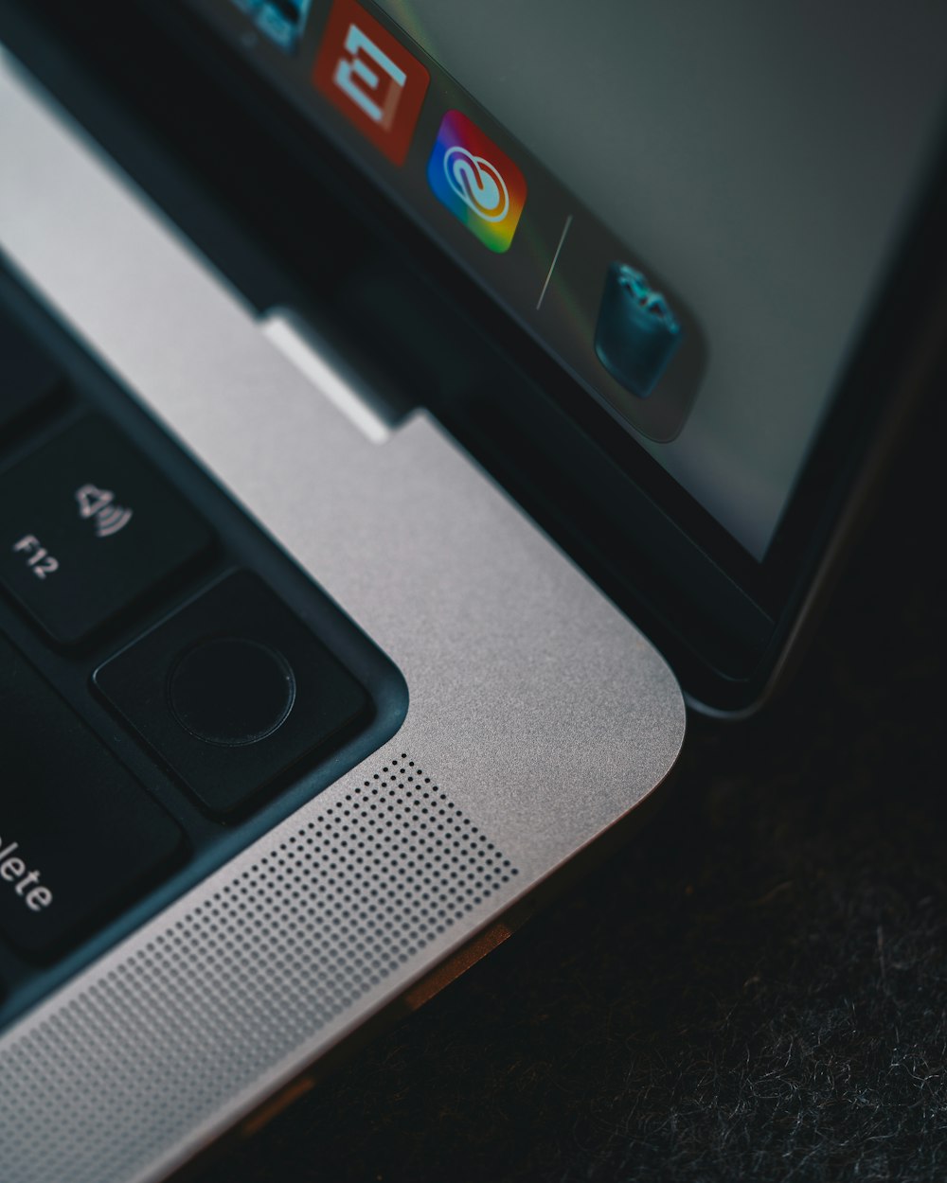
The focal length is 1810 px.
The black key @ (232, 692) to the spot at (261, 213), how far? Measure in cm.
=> approx. 4.6 cm
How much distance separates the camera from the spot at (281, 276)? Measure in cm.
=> approx. 16.2 cm
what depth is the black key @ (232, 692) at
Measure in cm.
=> approx. 14.4 cm
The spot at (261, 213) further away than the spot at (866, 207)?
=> yes
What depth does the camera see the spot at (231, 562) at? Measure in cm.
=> approx. 15.0 cm
